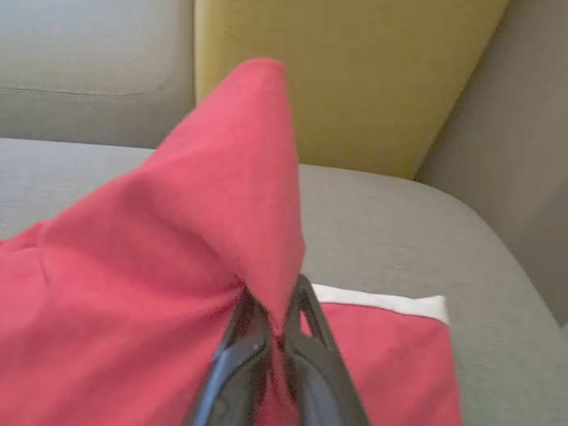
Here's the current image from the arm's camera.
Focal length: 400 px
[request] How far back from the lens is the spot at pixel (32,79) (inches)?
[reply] It's about 18.2 in away.
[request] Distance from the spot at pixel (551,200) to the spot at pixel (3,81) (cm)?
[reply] Roughly 60.3 cm in a straight line.
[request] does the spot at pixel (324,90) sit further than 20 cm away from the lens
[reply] Yes
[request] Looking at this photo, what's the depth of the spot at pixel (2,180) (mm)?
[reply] It's about 285 mm away.
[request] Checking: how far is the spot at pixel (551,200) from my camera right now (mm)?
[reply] That's 399 mm.
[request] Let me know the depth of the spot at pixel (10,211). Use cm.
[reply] About 25.9 cm.
